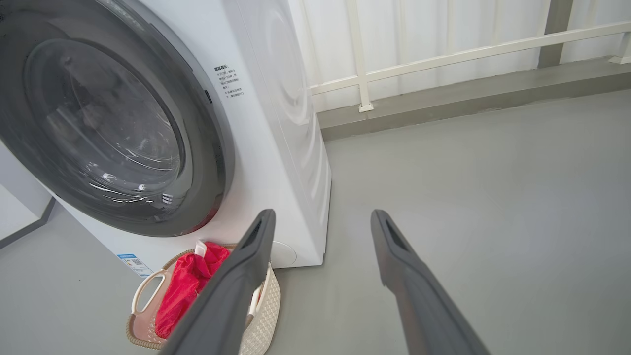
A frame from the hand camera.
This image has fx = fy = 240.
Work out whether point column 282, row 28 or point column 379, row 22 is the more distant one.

point column 379, row 22

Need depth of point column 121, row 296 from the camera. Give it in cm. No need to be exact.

74 cm

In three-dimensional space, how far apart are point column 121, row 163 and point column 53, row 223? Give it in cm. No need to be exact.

134 cm

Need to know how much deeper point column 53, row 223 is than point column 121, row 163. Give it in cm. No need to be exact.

78 cm

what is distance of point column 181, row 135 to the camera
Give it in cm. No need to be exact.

40 cm

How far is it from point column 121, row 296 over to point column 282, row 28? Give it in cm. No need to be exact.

91 cm

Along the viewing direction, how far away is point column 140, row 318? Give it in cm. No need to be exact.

49 cm

